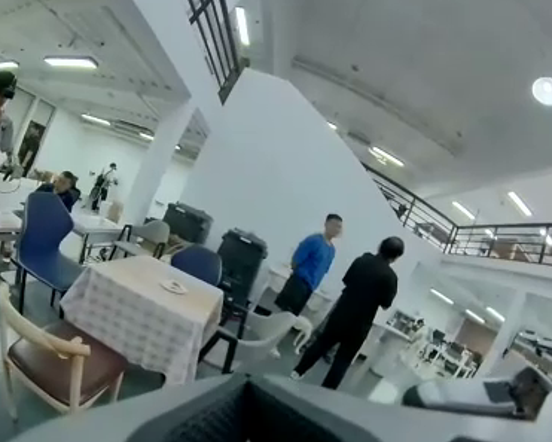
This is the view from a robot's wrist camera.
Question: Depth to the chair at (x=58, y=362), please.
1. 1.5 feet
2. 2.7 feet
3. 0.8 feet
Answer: 1

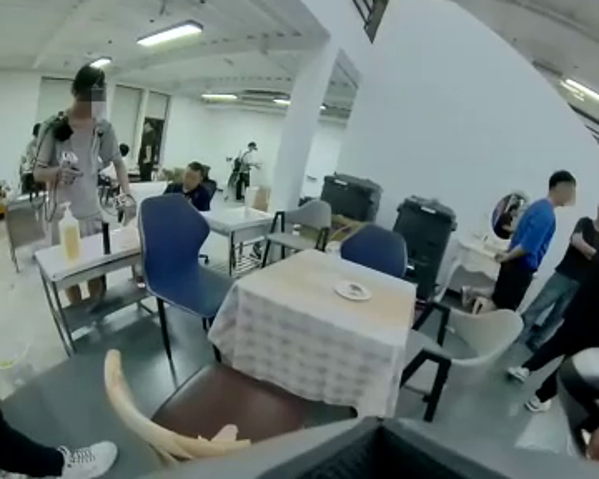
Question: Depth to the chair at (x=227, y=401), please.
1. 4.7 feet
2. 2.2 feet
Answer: 2

